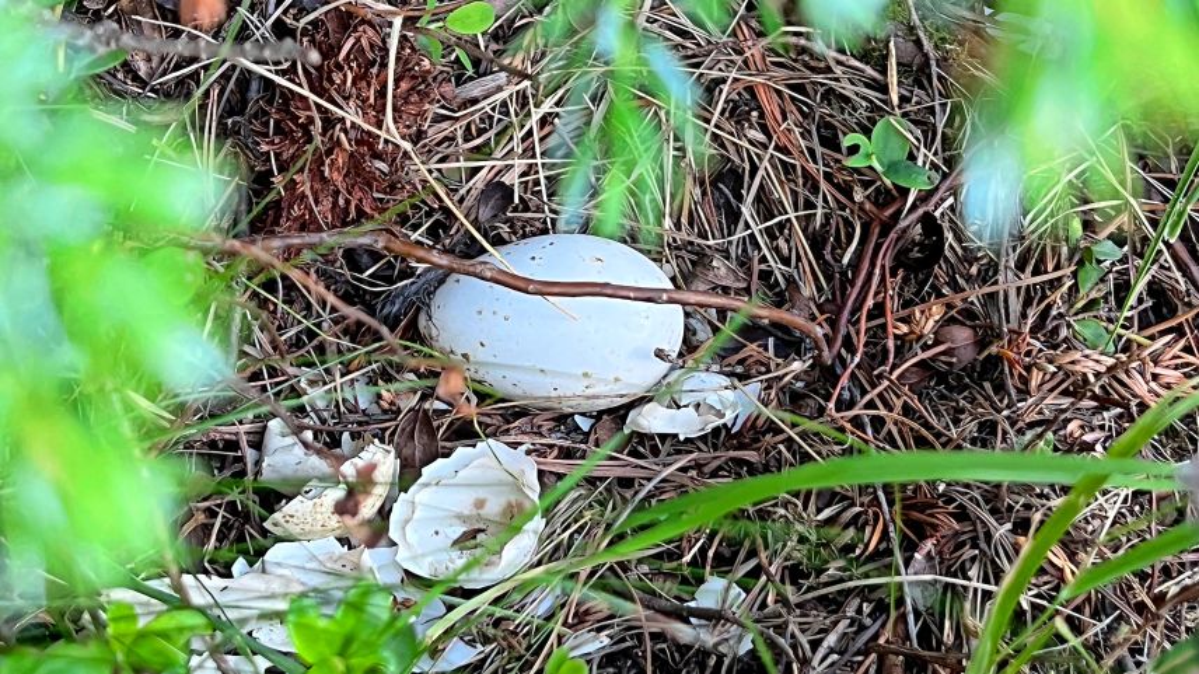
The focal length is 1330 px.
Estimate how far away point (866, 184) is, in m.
0.44
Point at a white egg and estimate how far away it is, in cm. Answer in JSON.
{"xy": [558, 327], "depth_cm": 38.9}
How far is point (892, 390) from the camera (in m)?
0.43
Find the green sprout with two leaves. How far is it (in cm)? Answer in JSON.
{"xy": [888, 154], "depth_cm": 42.4}
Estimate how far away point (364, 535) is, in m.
0.40
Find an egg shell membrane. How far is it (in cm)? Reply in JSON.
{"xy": [462, 514], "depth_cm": 40.1}
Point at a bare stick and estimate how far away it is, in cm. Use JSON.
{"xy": [521, 280], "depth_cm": 36.9}
